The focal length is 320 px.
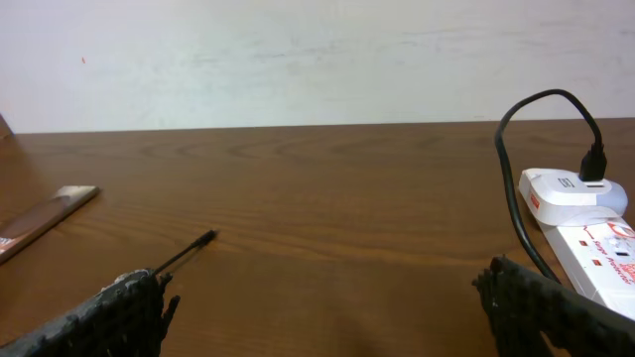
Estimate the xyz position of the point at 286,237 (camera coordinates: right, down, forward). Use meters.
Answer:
(-0.032, 0.069, 0.367)

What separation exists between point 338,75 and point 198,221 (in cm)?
34.6

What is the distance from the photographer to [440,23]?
50.2 cm

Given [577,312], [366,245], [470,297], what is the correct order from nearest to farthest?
[577,312], [470,297], [366,245]

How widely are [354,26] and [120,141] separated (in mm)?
550

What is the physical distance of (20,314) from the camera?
0.326 meters

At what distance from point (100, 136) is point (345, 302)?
2.401 ft

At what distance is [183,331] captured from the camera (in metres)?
0.281

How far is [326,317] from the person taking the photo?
0.896ft

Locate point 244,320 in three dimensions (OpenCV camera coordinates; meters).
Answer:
(-0.061, 0.126, 0.281)

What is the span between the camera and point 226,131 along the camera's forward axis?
0.667 m

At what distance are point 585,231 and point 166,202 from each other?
0.492m

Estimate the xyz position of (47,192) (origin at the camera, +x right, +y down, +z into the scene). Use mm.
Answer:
(-454, 27, 541)

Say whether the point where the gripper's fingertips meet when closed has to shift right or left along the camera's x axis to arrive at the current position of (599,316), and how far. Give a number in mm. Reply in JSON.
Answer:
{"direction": "right", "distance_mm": 54}

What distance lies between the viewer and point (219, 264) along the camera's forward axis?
1.129ft

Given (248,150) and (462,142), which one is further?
(248,150)

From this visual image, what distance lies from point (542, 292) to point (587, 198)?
29.3 centimetres

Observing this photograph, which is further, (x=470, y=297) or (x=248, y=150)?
(x=248, y=150)

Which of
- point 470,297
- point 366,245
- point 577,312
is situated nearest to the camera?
point 577,312

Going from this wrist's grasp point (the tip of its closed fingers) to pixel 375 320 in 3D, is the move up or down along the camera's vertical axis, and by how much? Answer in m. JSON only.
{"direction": "down", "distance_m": 0.084}

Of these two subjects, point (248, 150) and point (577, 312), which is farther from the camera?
point (248, 150)

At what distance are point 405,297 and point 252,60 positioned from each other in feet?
1.597

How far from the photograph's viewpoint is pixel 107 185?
1.758ft

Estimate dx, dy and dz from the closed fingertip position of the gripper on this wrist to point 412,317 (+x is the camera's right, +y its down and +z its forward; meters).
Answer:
(0.080, 0.080, 0.166)

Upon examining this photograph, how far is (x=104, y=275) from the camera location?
0.355 m

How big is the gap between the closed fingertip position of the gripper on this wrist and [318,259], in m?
0.242

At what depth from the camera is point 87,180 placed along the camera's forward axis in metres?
0.561
